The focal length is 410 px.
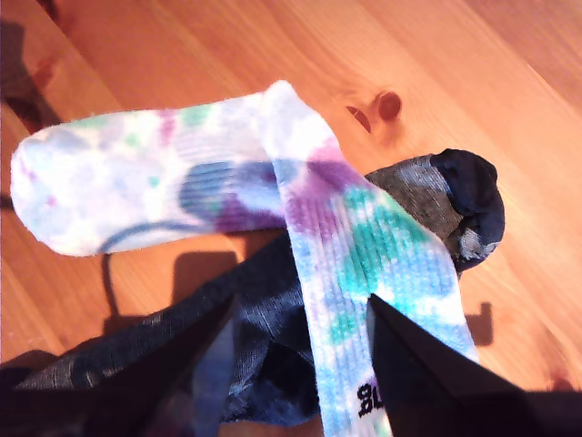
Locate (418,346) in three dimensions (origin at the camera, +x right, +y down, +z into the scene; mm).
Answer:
(28, 29, 95)

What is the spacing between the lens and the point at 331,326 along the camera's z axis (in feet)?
0.585

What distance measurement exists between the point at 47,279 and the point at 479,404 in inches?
8.26

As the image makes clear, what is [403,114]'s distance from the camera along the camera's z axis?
0.742ft

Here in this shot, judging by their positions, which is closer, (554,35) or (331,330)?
(331,330)

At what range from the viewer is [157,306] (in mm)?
206

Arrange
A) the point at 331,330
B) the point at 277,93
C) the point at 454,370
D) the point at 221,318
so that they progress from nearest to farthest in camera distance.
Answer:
the point at 454,370 < the point at 221,318 < the point at 331,330 < the point at 277,93

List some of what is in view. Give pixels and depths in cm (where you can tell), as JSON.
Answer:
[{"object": "dark grey-black sock", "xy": [263, 336], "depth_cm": 18.9}, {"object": "pastel tie-dye sock", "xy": [136, 183]}]

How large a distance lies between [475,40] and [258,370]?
0.696 ft

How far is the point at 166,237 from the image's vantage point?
206 mm

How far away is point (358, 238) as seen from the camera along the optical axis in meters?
0.186

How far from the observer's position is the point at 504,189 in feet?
0.716

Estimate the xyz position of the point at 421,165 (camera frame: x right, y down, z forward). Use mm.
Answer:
(59, -25, 195)

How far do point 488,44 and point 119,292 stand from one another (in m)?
0.240

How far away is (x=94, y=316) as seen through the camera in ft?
0.674

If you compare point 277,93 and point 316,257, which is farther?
point 277,93

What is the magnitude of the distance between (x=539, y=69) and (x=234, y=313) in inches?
8.71

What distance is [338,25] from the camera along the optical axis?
0.237 m
